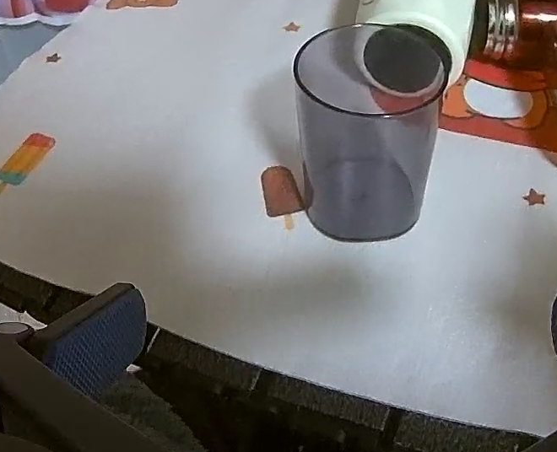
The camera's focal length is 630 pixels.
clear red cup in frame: Nope
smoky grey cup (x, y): <364, 133>
